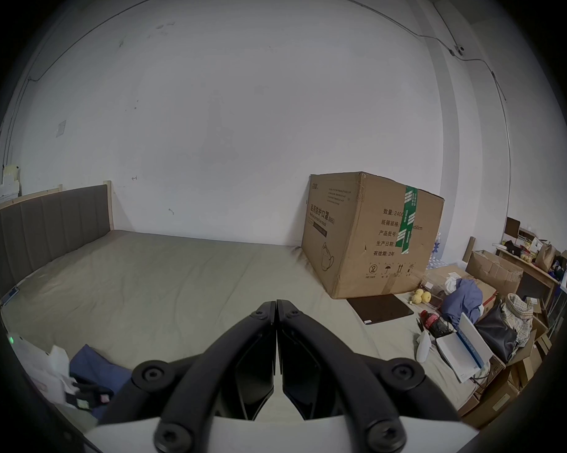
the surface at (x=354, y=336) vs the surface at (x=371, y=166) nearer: The surface at (x=354, y=336).
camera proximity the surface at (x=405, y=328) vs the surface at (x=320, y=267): The surface at (x=405, y=328).
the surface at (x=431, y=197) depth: 0.60 metres.
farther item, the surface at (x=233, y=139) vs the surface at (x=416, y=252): The surface at (x=233, y=139).
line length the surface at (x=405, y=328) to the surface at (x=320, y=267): 0.47 metres.
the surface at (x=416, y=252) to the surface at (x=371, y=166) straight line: 0.75 metres.
